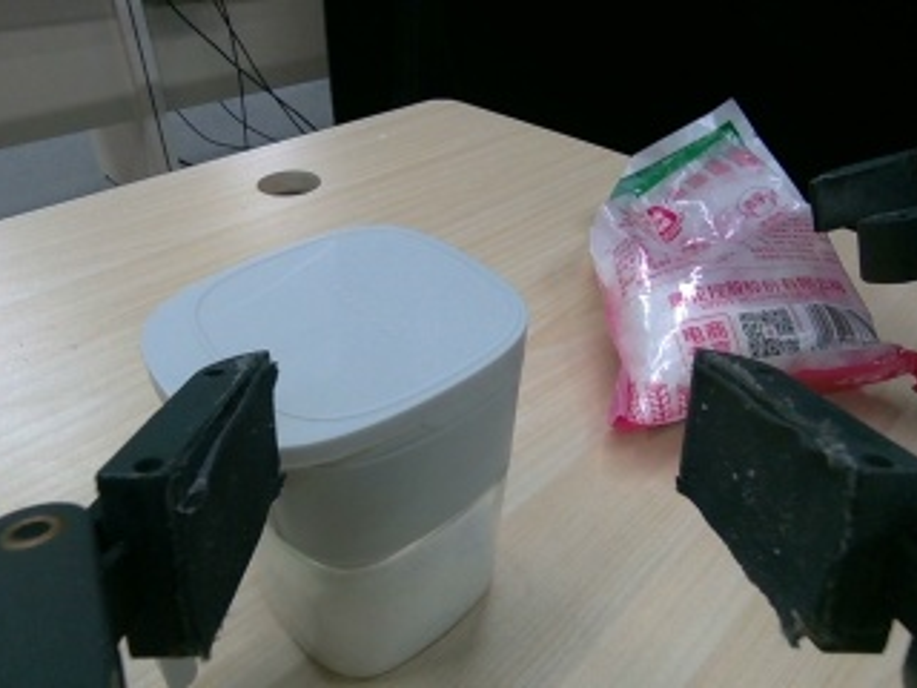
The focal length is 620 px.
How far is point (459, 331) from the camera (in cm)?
14.8
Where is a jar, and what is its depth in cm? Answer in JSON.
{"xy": [348, 431], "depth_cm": 12.3}
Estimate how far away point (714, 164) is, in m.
0.362
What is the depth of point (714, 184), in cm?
35.5
